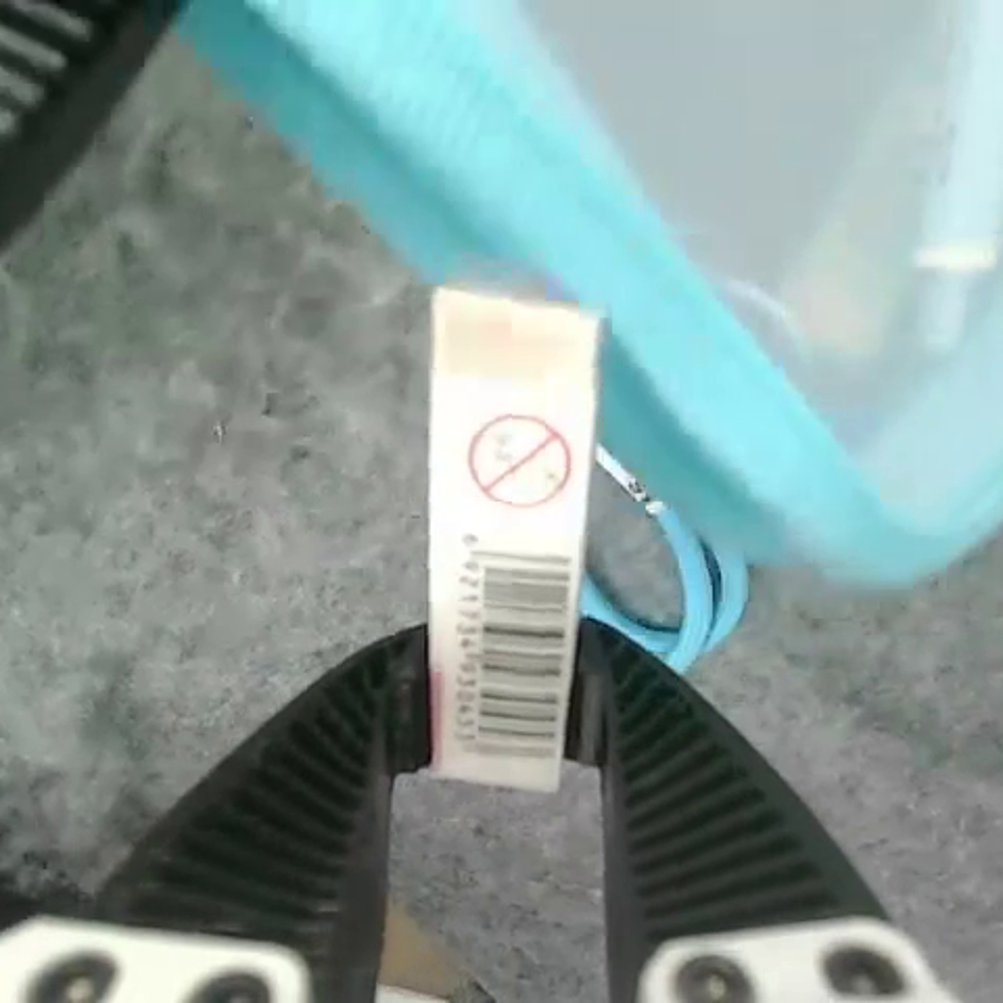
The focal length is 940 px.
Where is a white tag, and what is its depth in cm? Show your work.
Position in the image: (508, 533)
Opposite edges: (429, 538), (583, 542)
Size in pixels = sqrt((583 - 429)^2 + (542 - 538)^2) = 154 px
Actual size ≈ 1.7 cm
Distance = focal length * actual size / size in pixels = 940 * 1.7 / 154 = 10.4 cm
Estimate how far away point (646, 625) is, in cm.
20.6
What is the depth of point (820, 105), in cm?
16.5
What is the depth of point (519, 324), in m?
0.094
